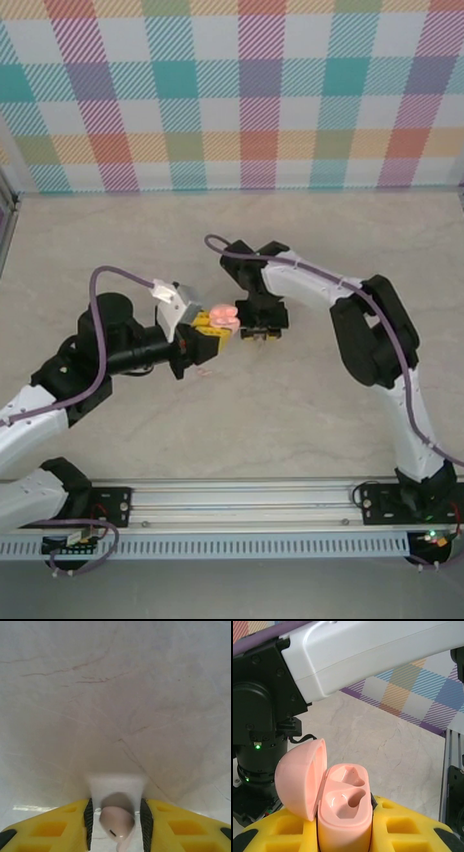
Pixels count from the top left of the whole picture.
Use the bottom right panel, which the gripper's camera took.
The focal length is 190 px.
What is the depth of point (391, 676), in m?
0.69
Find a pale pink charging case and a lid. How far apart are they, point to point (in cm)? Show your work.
Pale pink charging case: at (344, 801), depth ≈ 7.6 cm
Lid: at (299, 777), depth ≈ 6.6 cm
Difference in the image plane ≈ 2.0 cm
Depth difference = 7.6 − 6.6 = 1.0 cm
Straight-line distance = √(difference in the image plane² + depth difference²) = √(2.0² + 1.0²) = 2.2 cm
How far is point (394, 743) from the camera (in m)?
0.56
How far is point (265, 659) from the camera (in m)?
0.13
